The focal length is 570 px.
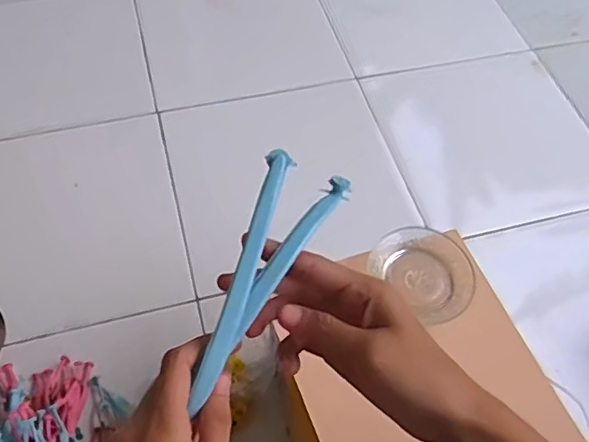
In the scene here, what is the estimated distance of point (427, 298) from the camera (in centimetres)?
61.0

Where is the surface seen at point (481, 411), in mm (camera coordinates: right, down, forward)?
(95, 97, 289)

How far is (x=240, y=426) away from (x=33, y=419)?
249 mm

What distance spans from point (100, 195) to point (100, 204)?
1.5 cm

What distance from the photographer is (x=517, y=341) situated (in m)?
0.585

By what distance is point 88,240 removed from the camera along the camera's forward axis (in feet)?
3.154

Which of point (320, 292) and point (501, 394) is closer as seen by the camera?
point (320, 292)

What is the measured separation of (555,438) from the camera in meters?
0.543

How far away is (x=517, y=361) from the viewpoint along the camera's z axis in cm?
57.7

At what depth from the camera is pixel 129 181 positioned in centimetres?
98.5

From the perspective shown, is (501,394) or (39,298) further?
(39,298)

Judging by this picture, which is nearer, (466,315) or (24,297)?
(466,315)

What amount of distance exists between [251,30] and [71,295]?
629mm

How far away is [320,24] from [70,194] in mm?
593

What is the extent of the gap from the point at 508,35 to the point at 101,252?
91.5 centimetres

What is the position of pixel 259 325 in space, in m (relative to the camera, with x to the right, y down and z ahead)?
(-0.020, 0.059, 0.321)

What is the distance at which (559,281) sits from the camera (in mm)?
1163

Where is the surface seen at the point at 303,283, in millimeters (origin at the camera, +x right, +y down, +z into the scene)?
(5, 35, 319)

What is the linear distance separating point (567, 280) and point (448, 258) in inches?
25.89

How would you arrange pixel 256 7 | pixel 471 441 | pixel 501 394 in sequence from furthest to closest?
1. pixel 256 7
2. pixel 501 394
3. pixel 471 441

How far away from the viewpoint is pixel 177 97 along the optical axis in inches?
47.56

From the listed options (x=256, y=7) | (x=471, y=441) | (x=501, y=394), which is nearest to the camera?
(x=471, y=441)

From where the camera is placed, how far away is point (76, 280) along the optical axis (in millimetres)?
940
